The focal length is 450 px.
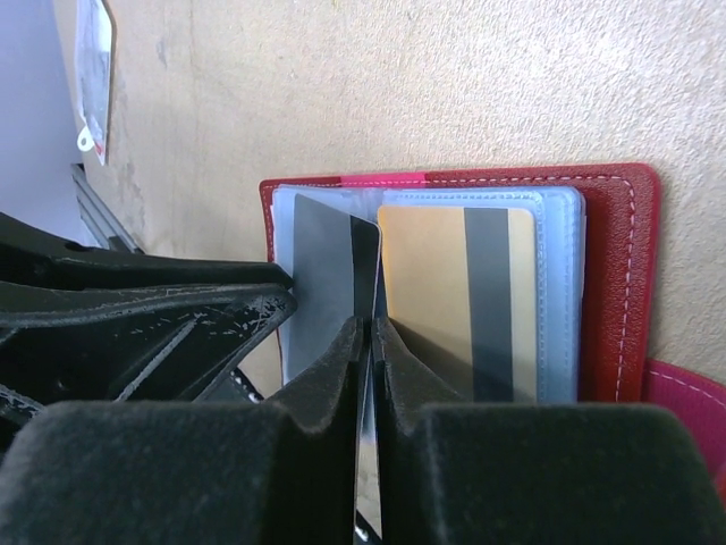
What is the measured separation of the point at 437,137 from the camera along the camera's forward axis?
12.4 centimetres

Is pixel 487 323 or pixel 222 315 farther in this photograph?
pixel 222 315

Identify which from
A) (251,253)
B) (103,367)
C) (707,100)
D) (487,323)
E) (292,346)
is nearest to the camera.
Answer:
(707,100)

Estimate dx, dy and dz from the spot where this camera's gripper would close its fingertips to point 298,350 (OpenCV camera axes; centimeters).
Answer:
(-3.1, 1.6, 4.8)

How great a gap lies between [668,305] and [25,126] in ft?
2.226

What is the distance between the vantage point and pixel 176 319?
5.92 inches

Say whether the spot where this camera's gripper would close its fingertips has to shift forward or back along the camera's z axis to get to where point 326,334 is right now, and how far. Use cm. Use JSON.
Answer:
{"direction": "forward", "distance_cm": 2.7}

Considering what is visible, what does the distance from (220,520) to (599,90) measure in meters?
0.099

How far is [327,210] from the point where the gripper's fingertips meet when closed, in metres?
0.044

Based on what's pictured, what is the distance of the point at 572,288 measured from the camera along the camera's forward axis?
3.65 inches

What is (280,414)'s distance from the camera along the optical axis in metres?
0.034

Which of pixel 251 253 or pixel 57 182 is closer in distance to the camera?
pixel 251 253

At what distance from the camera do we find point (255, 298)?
15.8 cm

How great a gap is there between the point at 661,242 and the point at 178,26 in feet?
0.839

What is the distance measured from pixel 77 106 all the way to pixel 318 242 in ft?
1.445

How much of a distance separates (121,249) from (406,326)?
413 mm

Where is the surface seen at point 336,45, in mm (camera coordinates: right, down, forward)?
(-11, -77, 147)

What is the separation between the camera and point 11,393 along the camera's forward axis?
13.5cm

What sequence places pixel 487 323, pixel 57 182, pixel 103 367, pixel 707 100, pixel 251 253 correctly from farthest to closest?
pixel 57 182 → pixel 251 253 → pixel 103 367 → pixel 487 323 → pixel 707 100

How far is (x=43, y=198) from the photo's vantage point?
58.1cm

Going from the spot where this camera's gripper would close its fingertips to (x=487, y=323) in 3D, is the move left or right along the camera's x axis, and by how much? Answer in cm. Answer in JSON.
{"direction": "right", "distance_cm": 3.0}

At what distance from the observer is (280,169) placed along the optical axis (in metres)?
0.192

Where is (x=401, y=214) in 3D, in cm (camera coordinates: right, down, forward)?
(0.9, -1.8, 12.7)

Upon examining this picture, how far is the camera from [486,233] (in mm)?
106

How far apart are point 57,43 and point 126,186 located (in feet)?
0.840

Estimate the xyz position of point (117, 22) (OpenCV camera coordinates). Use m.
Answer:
(-0.183, -0.185, 0.318)

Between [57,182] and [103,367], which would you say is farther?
[57,182]
